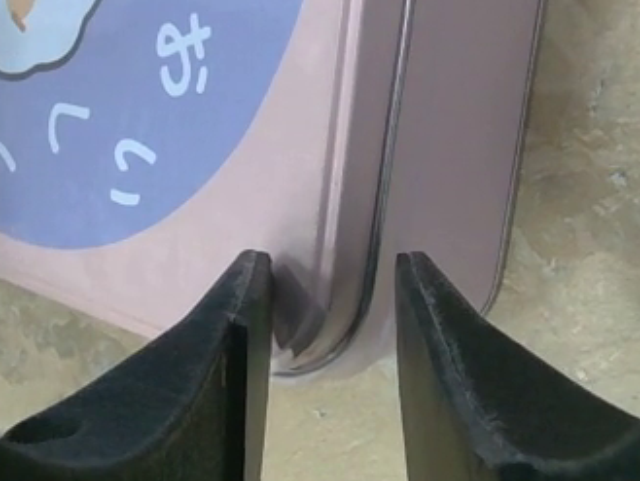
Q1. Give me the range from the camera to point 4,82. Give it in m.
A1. 0.208 m

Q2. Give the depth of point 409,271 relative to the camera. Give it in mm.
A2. 130 mm

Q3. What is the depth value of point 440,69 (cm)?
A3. 15.5 cm

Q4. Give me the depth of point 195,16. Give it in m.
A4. 0.163 m

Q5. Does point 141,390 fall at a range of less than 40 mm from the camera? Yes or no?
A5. no

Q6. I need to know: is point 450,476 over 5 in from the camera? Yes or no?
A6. no

